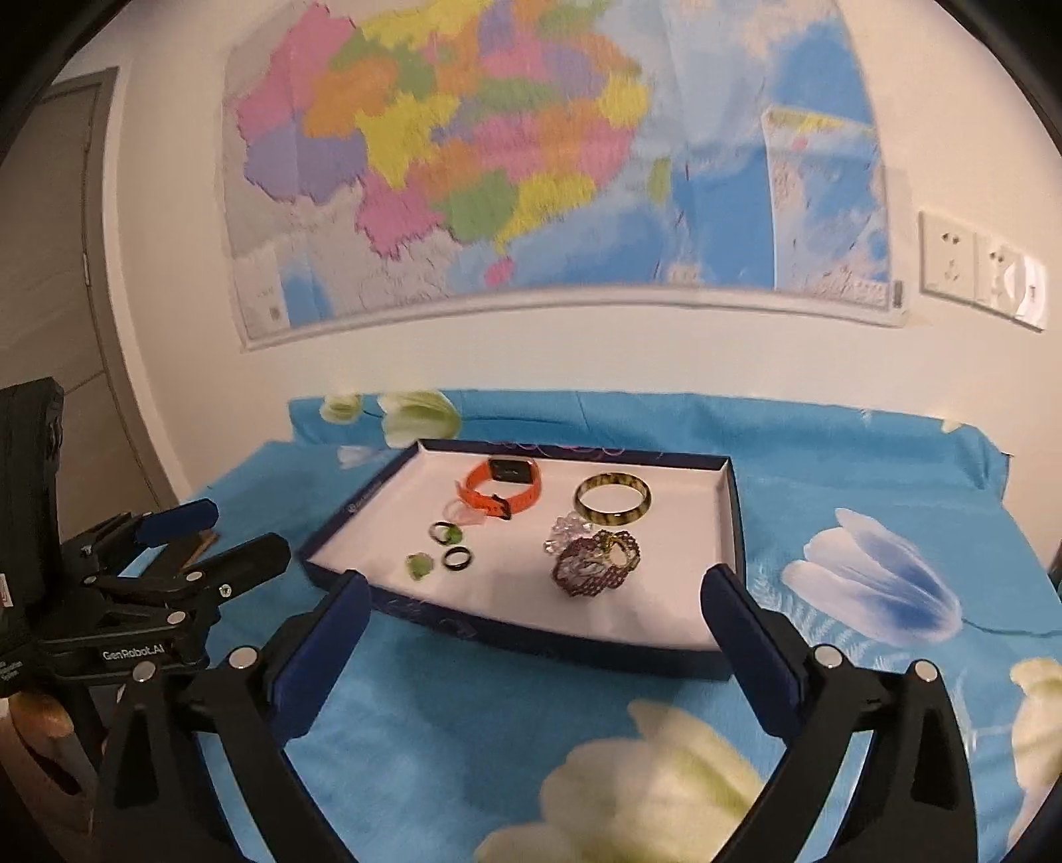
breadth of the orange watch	7 centimetres
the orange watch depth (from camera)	35 centimetres
